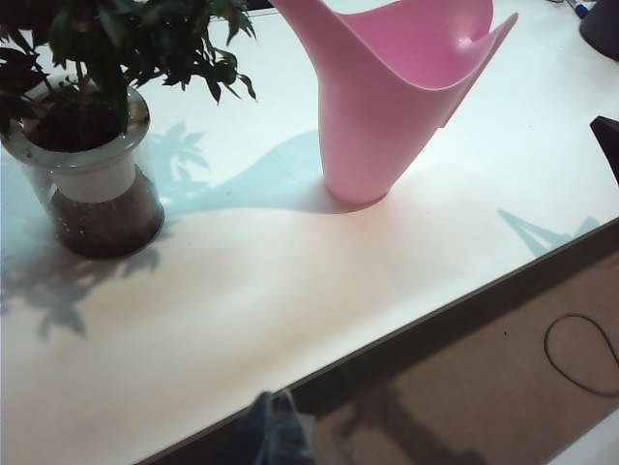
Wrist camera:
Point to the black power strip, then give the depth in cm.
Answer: No black power strip visible.
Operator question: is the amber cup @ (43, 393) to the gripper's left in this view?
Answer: No amber cup in this image.
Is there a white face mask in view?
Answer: No.
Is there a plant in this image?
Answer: Yes.
